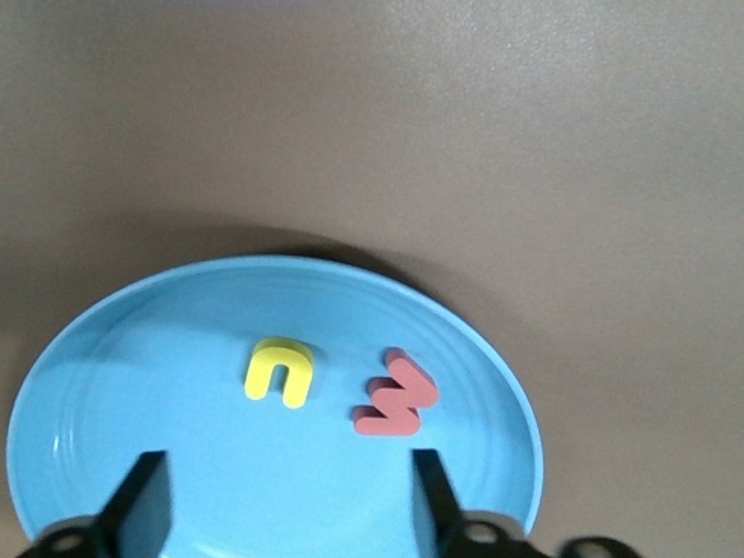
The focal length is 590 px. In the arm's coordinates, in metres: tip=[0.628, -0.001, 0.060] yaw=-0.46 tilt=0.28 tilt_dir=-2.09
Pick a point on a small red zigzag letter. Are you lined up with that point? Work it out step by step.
Small red zigzag letter: at (408, 391)
Spot straight below the gripper: (299, 367)
Offset right in the image ≈ 0.041 m
Offset up in the image ≈ -0.012 m
Image right, in the arm's axes = (cos(yaw), sin(yaw)) = (cos(-0.46), sin(-0.46)) = (0.896, -0.444)
Image up, in the arm's axes = (-sin(yaw), cos(yaw)) = (0.444, 0.896)
Move = offset right * image right + offset up * image up = 0.041 * (0.896, -0.444) + (-0.012) * (0.444, 0.896) = (0.031, -0.029) m
Goal = tip + move = (0.628, -0.001) + (0.031, -0.029) = (0.659, -0.030) m
Distance to move = sqrt(0.031^2 + (-0.029)^2) = 0.042 m
Lined up (within 0.02 m)? 0.042 >= 0.02, so no
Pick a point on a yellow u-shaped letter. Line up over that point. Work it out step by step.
Yellow u-shaped letter: at (276, 351)
Spot straight below the gripper: (299, 367)
Offset right in the image ≈ -0.008 m
Offset up in the image ≈ 0.006 m
Image right, in the arm's axes = (cos(yaw), sin(yaw)) = (cos(-0.46), sin(-0.46)) = (0.896, -0.444)
Image up, in the arm's axes = (-sin(yaw), cos(yaw)) = (0.444, 0.896)
Move = offset right * image right + offset up * image up = -0.008 * (0.896, -0.444) + 0.006 * (0.444, 0.896) = (-0.005, 0.009) m
Goal = tip + move = (0.628, -0.001) + (-0.005, 0.009) = (0.623, 0.008) m
Distance to move = sqrt((-0.005)^2 + 0.009^2) = 0.010 m
Lined up before the move (within 0.02 m)? 0.010 < 0.02, so yes
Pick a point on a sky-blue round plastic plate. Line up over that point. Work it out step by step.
Sky-blue round plastic plate: at (292, 523)
Spot straight below the gripper: (299, 367)
Offset right in the image ≈ -0.005 m
Offset up in the image ≈ -0.085 m
Image right, in the arm's axes = (cos(yaw), sin(yaw)) = (cos(-0.46), sin(-0.46)) = (0.896, -0.444)
Image up, in the arm's axes = (-sin(yaw), cos(yaw)) = (0.444, 0.896)
Move = offset right * image right + offset up * image up = -0.005 * (0.896, -0.444) + (-0.085) * (0.444, 0.896) = (-0.042, -0.074) m
Goal = tip + move = (0.628, -0.001) + (-0.042, -0.074) = (0.586, -0.075) m
Distance to move = sqrt((-0.042)^2 + (-0.074)^2) = 0.085 m
Lined up before the move (within 0.02 m)? 0.085 >= 0.02, so no
